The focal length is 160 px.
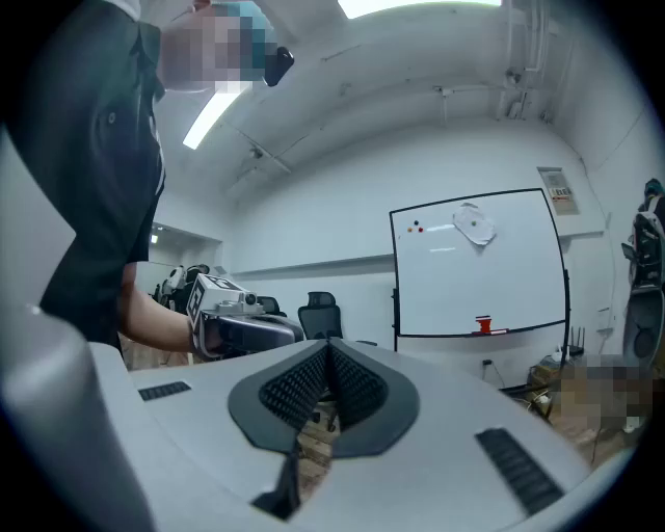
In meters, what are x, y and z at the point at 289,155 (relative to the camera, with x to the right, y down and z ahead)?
(-0.642, -1.621, 1.999)

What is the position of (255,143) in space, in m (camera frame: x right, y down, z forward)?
(-1.034, -1.611, 1.653)

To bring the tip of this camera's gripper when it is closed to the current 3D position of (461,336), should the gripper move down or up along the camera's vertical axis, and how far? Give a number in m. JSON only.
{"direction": "down", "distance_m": 0.381}

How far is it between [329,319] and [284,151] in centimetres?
222.6

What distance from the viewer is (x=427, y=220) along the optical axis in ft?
3.157

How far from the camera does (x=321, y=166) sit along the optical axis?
2.036 m

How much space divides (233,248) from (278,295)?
5.243 ft

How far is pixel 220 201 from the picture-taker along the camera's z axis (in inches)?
107.68

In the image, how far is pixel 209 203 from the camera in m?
2.530

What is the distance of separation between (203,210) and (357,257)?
10.046ft

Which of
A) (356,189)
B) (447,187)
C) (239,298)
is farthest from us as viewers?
(356,189)

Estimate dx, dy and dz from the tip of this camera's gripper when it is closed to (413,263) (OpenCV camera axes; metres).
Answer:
(0.543, -0.064, 0.876)

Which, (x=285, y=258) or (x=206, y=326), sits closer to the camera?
(x=206, y=326)

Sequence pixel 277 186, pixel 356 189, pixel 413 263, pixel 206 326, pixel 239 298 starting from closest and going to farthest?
pixel 206 326, pixel 239 298, pixel 413 263, pixel 356 189, pixel 277 186

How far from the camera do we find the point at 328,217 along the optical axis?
6.064ft

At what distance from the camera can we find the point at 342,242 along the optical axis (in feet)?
5.612

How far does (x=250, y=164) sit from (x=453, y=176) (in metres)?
2.861

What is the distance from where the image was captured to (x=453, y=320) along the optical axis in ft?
2.607

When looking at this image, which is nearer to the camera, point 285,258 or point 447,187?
point 447,187

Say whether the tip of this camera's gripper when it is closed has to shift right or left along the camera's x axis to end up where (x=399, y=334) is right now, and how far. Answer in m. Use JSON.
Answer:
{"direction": "right", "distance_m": 0.453}

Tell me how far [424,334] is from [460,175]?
1546 mm

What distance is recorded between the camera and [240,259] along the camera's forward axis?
2.657 m

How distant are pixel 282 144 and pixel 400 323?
2.552 meters

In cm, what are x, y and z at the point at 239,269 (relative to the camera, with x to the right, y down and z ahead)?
(-170.8, 8.5, 262.3)

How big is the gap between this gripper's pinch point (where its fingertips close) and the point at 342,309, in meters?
1.654

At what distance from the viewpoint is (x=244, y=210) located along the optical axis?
2872 millimetres
